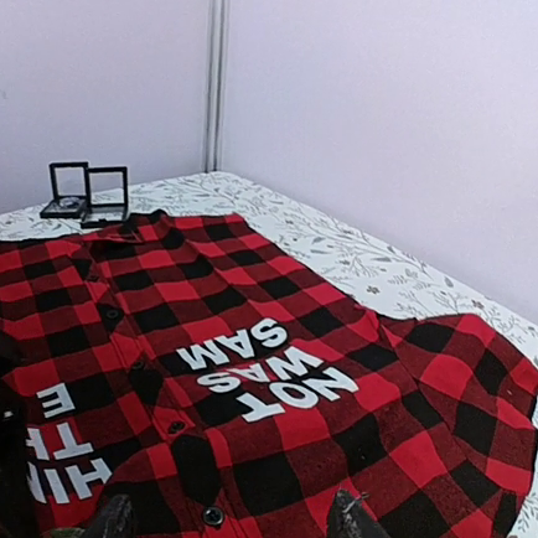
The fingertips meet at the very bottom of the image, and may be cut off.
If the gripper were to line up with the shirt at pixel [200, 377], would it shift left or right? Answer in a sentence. To bring the tool in line with the shirt at pixel [200, 377], nudge it left.
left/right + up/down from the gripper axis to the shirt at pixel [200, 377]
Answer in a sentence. It's 2.0 cm left and 11.5 cm down in the gripper's frame.
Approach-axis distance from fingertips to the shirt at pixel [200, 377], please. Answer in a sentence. The shirt at pixel [200, 377] lies ahead of the gripper tips, along the gripper axis, by 21.2 cm.
